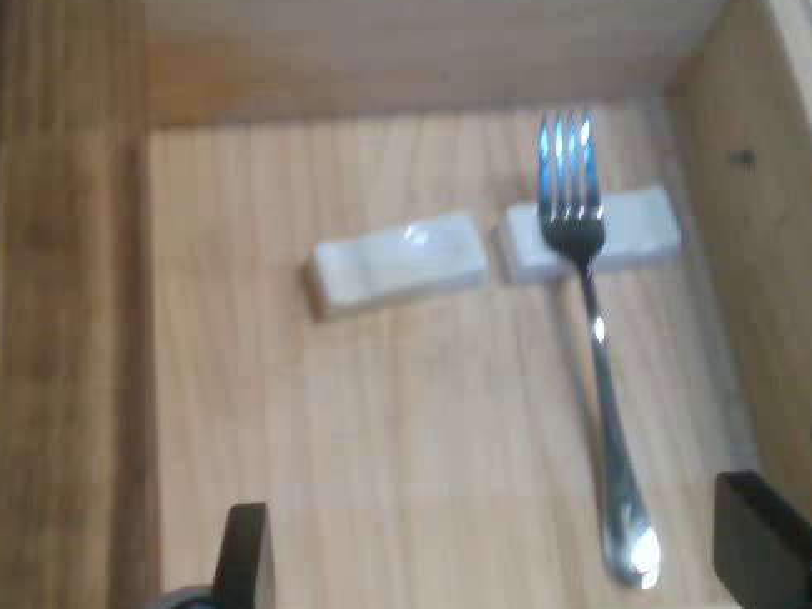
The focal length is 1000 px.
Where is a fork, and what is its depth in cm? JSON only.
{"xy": [573, 223], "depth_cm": 45.1}
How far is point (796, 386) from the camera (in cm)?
41.2
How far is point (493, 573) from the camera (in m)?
0.410
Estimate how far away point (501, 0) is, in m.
0.434
